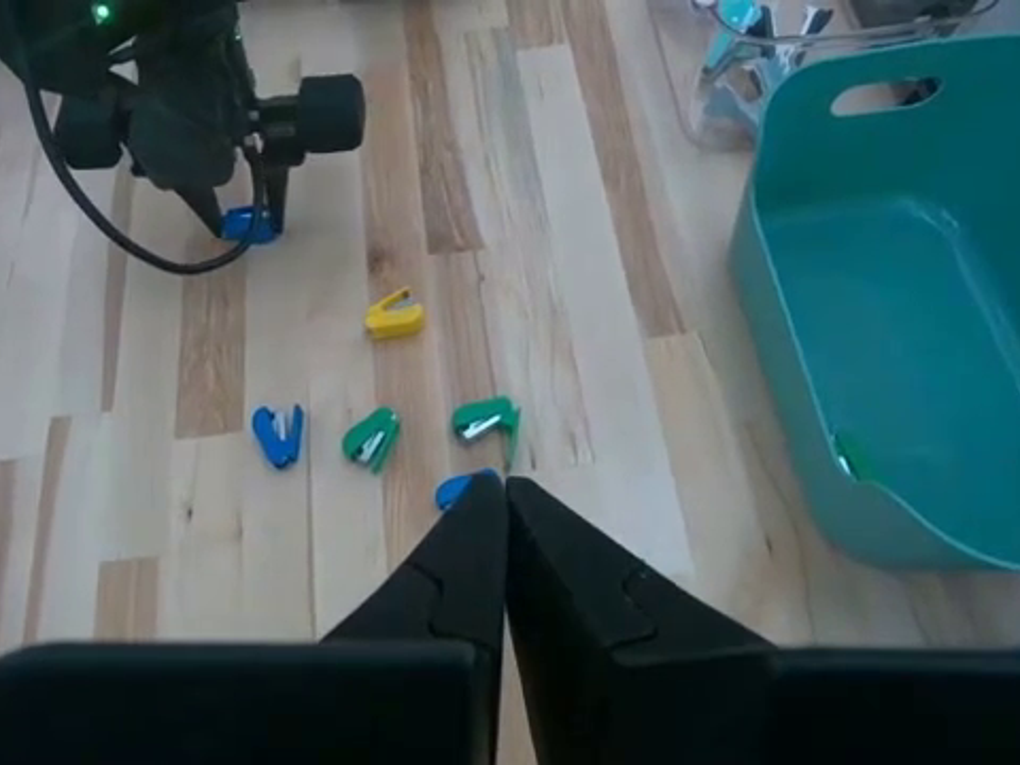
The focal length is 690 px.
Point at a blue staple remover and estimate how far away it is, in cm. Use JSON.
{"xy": [275, 432], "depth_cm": 42.7}
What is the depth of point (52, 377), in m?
0.47
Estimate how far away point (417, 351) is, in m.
0.46
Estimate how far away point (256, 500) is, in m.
0.43
